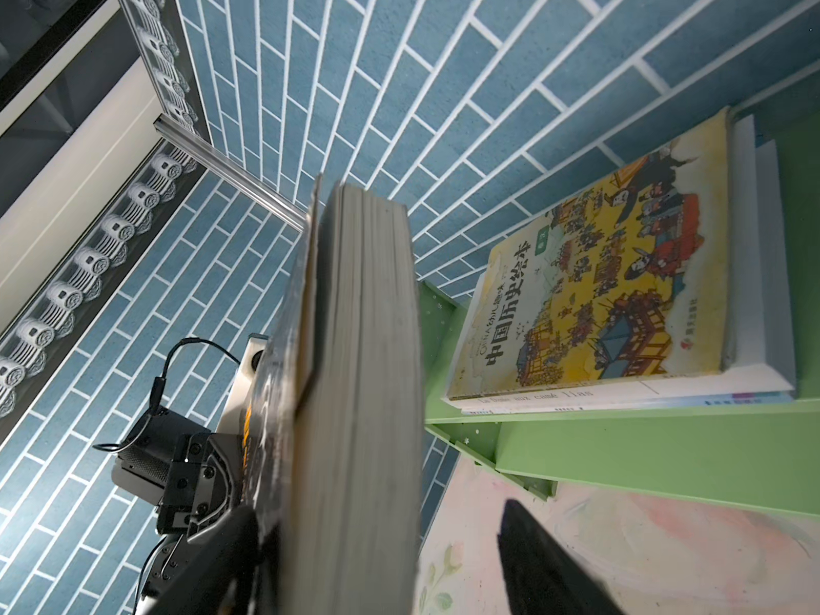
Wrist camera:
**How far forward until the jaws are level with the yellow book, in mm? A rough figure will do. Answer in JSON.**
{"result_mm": 167}

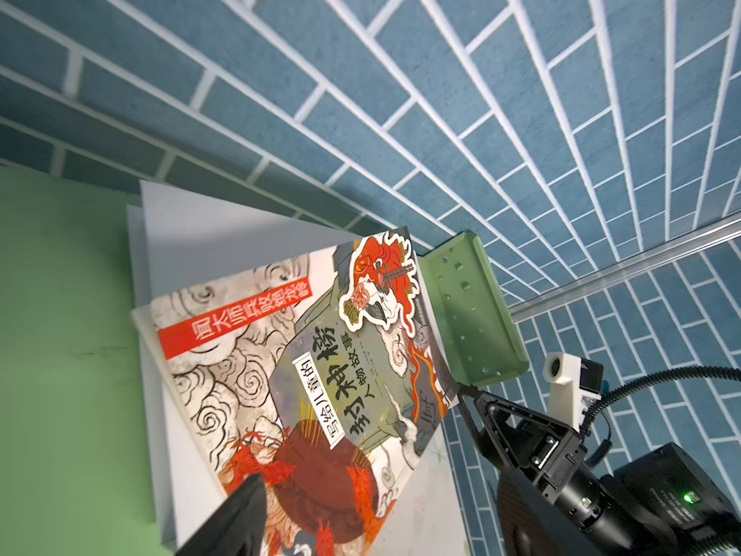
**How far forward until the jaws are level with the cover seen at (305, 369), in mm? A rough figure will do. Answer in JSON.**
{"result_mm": 92}

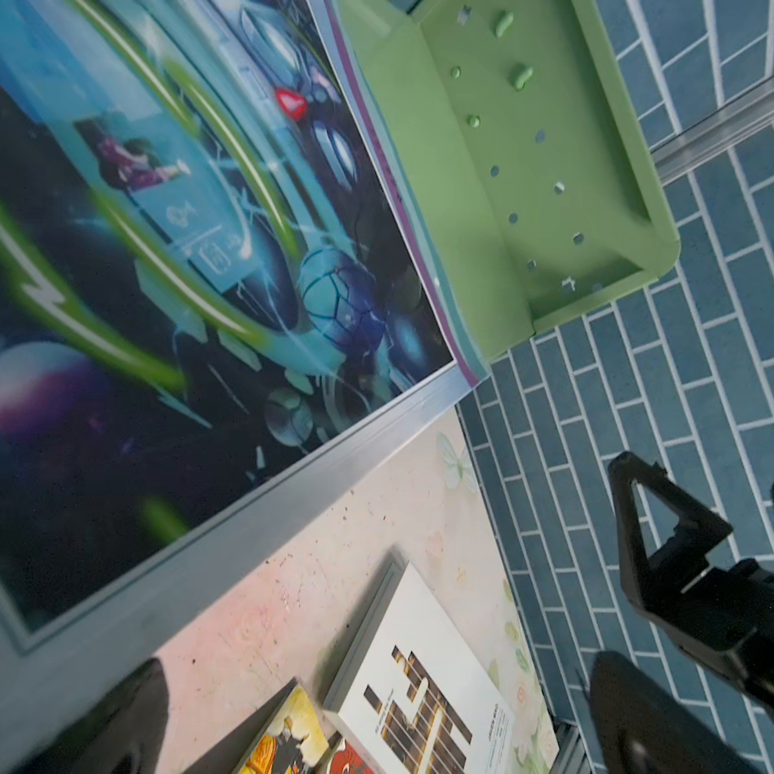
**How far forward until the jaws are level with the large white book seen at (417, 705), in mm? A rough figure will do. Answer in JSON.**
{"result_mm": 219}

